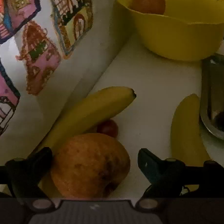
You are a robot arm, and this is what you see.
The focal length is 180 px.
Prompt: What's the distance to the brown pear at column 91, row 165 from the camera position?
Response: roughly 12.6 cm

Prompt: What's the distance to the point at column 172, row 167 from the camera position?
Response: roughly 10.1 cm

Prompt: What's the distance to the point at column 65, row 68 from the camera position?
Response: roughly 18.1 cm

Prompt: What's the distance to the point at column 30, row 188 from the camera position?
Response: roughly 7.2 cm

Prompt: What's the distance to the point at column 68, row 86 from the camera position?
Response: roughly 19.7 cm

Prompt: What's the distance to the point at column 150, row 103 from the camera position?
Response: roughly 24.5 cm

